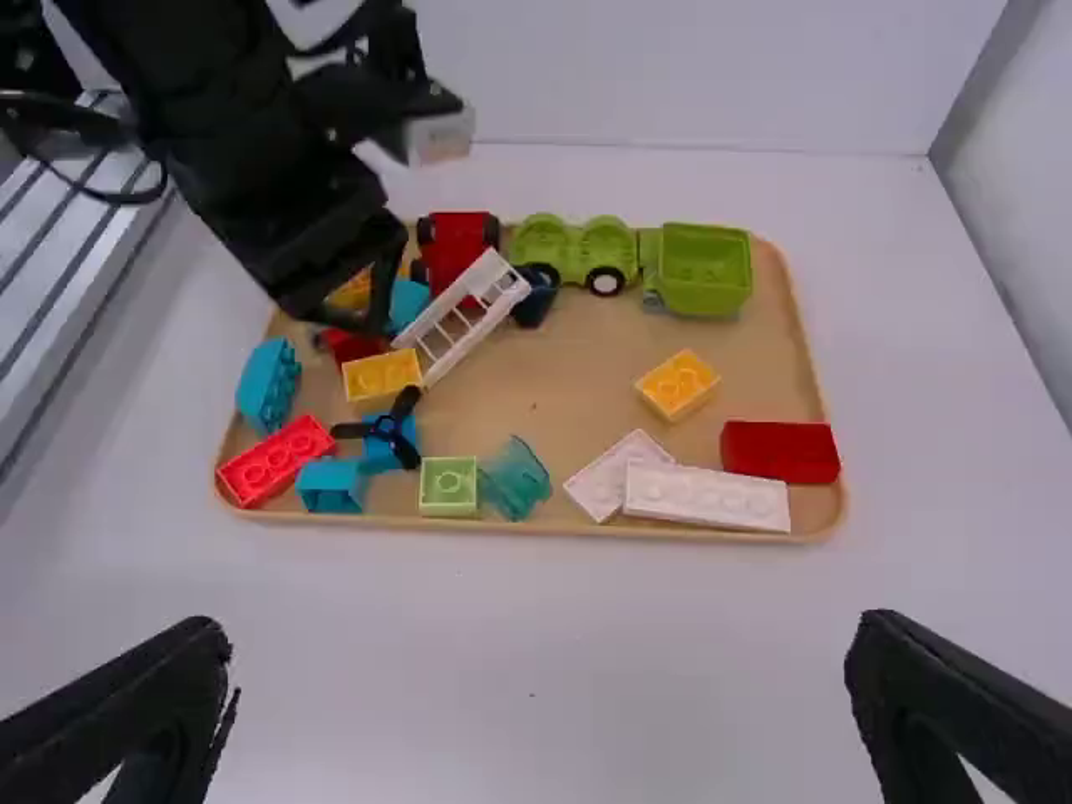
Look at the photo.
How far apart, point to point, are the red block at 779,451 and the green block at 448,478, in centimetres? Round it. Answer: Estimated: 20 centimetres.
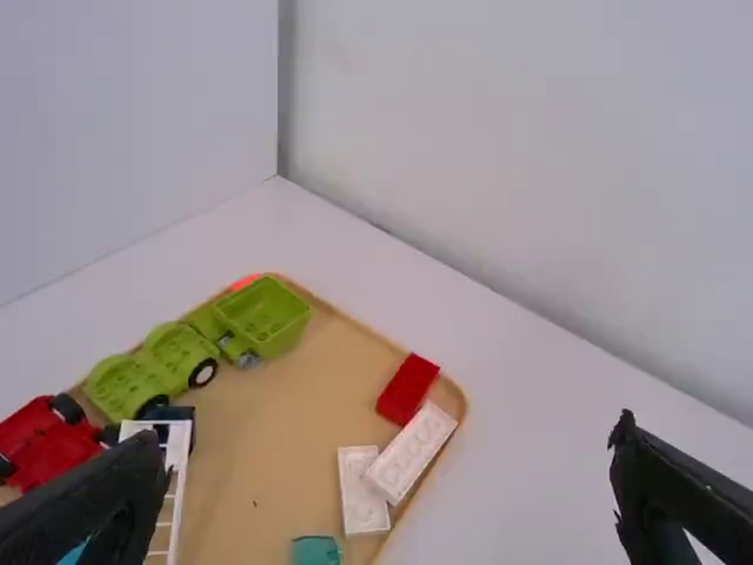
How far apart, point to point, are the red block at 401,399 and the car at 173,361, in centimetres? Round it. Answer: Estimated: 19 centimetres.
